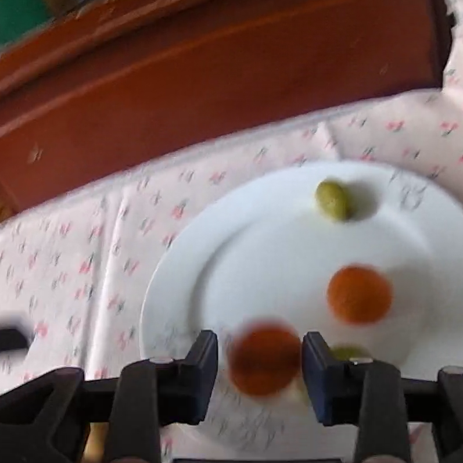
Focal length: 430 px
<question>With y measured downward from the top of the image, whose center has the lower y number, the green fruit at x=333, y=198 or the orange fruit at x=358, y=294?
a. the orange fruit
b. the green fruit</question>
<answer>b</answer>
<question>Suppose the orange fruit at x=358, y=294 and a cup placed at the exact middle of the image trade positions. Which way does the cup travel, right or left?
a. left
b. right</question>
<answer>b</answer>
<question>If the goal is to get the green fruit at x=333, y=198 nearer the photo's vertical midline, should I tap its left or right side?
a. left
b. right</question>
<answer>b</answer>
